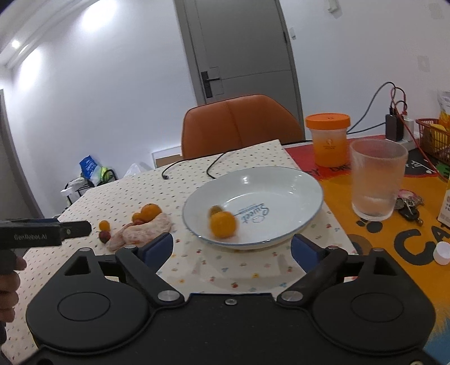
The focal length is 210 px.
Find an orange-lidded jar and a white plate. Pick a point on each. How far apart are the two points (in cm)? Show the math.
Orange-lidded jar: pixel (327, 127), depth ≈ 37.8 cm
White plate: pixel (272, 203), depth ≈ 33.2 cm
Gap in the image plane ≈ 19.2 cm
Depth gap = 37.8 - 33.2 = 4.6 cm
Total distance = √(gap in the image plane² + depth gap²) = √(19.2² + 4.6²) = 19.7 cm
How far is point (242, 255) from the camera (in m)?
0.252
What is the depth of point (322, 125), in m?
0.382
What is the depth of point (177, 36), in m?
1.410
